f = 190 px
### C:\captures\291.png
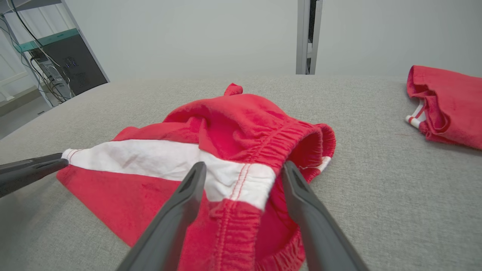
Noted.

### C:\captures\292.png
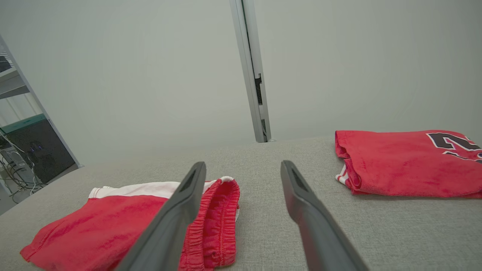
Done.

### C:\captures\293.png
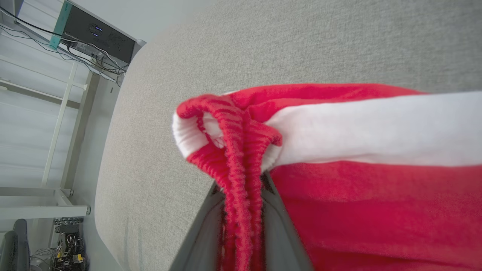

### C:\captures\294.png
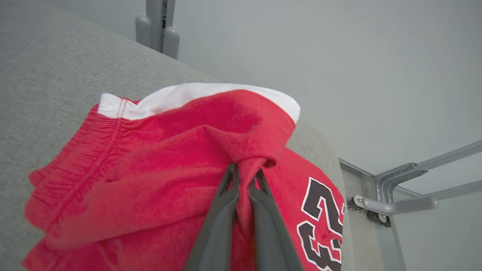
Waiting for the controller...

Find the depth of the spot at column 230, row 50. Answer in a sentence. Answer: Relative to the camera, the spot at column 230, row 50 sits at a depth of 48.7 centimeters.
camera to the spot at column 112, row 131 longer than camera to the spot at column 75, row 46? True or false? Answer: false
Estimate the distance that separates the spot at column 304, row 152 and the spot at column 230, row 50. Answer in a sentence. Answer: The estimated distance from the spot at column 230, row 50 to the spot at column 304, row 152 is 35.9 centimeters.
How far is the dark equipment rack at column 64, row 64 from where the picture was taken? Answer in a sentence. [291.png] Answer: The dark equipment rack at column 64, row 64 lies at roughly 123.1 centimeters from the camera.
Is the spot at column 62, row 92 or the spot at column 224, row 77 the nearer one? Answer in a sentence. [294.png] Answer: The nearer to the camera, of the spot at column 62, row 92 and the spot at column 224, row 77, is the spot at column 62, row 92.
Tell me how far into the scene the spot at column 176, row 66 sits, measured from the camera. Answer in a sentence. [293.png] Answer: As far as I can tell, the spot at column 176, row 66 is 28.8 centimeters from the camera.
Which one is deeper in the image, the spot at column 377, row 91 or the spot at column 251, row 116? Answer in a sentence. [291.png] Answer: Of the spot at column 251, row 116 and the spot at column 377, row 91, the more distant from the viewpoint is the spot at column 377, row 91.
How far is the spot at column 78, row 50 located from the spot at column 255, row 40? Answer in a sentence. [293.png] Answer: The real-world distance between the spot at column 78, row 50 and the spot at column 255, row 40 is approximately 156.3 centimeters.
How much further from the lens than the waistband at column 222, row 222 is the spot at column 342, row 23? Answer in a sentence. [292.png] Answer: Behind the waistband at column 222, row 222, at a greater camera distance, sits the spot at column 342, row 23, by 34.8 centimeters.
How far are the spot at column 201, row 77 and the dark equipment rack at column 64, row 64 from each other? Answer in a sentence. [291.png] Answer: The dark equipment rack at column 64, row 64 lies at a distance from the spot at column 201, row 77 of about 117.4 centimeters.
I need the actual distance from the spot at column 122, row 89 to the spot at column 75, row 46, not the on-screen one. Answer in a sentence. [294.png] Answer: distance from the spot at column 122, row 89 to the spot at column 75, row 46 is roughly 8.8 centimeters
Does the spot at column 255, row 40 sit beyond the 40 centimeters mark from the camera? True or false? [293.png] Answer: false
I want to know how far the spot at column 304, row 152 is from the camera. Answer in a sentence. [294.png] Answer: The distance between the camera and the spot at column 304, row 152 comes out to 28.1 centimeters.
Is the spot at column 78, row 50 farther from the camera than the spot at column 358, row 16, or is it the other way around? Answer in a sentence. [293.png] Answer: From the camera's viewpoint, the farther of the spot at column 78, row 50 and the spot at column 358, row 16 is the spot at column 78, row 50.
